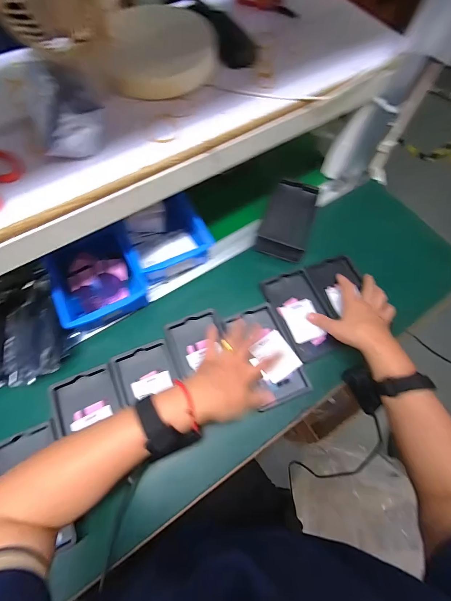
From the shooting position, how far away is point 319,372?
47.9cm

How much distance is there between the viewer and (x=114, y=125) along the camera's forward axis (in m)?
0.343

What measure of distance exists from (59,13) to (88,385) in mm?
495

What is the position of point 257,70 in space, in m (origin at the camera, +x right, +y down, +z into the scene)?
(0.046, -0.326, 0.405)

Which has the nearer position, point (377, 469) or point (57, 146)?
point (57, 146)

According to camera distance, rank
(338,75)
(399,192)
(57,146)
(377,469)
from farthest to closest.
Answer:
(399,192) → (377,469) → (338,75) → (57,146)

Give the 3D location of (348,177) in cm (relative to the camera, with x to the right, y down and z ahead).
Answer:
(26.1, -26.1, 61.1)

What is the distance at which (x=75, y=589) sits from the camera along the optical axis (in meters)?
0.341

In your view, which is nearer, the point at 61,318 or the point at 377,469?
the point at 61,318

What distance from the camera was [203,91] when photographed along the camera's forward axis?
0.384 metres

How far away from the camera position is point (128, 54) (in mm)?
367

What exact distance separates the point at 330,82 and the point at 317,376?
43.2 cm

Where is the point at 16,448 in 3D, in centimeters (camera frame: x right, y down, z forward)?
(-29.3, 20.8, 39.7)

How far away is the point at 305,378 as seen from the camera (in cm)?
45.7

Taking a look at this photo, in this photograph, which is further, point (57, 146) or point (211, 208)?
point (211, 208)

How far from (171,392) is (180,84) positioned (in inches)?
15.67

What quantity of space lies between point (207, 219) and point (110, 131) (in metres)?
0.267

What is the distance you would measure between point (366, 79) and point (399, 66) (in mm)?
79

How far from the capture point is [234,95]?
387mm

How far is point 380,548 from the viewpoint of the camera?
903 mm

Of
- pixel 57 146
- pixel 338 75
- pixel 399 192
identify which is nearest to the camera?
pixel 57 146

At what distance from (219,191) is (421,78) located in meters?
0.370

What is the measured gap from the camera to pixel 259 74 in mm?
403
